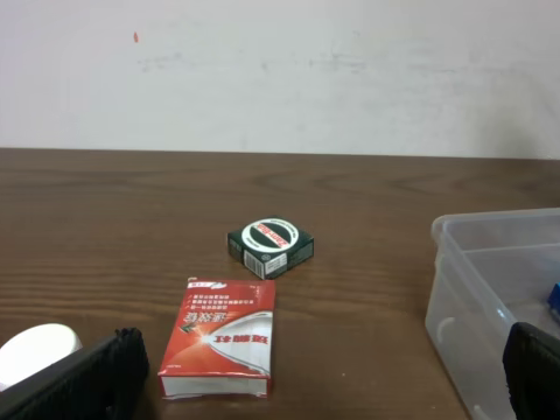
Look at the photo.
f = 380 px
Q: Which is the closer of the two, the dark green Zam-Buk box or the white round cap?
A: The white round cap.
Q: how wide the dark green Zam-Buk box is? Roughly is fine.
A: Roughly 7 cm.
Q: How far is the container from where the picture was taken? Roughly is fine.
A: Roughly 31 cm.
